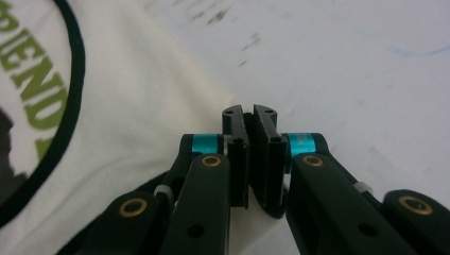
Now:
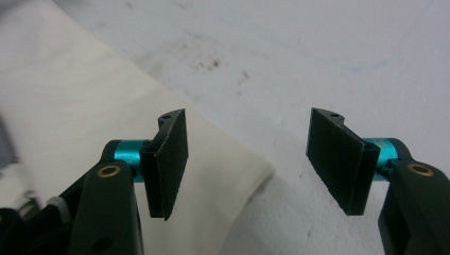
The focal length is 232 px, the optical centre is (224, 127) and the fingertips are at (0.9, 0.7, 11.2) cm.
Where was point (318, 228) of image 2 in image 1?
out of view
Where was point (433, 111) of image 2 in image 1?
out of view
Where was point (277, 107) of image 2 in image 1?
[288, 90]
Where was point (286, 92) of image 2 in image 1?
[303, 71]
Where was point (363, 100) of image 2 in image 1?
[404, 99]
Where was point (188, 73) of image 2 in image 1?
[181, 24]
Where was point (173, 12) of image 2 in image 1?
out of view
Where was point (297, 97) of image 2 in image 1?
[317, 80]
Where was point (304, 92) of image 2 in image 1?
[327, 75]
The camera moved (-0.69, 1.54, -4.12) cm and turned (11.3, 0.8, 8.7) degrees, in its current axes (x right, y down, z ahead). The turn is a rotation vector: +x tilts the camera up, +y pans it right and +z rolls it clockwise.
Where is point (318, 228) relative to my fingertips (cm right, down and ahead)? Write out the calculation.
Match in image 1: out of view, so can't triangulate
Depth ≈ 12.5 cm
Right of the camera = (x - centre x) × depth / focal length = (318 - 224) × 12.5 / 232 = 5.1 cm
Down from the camera = (y - centre y) × depth / focal length = (228 - 127) × 12.5 / 232 = 5.4 cm
From the fingertips = (right, down, depth) - fingertips = (5.1, 5.4, 12.5) - (0.9, 0.7, 11.2) = (4.2, 4.7, 1.3) cm
Is that point where the fingertips would close? no
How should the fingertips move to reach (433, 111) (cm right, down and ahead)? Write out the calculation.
Match in image 1: out of view, so can't triangulate
Depth ≈ 16.1 cm
Right of the camera ≈ 14.7 cm
Down from the camera ≈ -1.1 cm
From the fingertips = (right, down, depth) - fingertips = (14.7, -1.1, 16.1) - (0.9, 0.7, 11.2) = (13.8, -1.8, 4.9) cm
Is that point where the fingertips would close? no
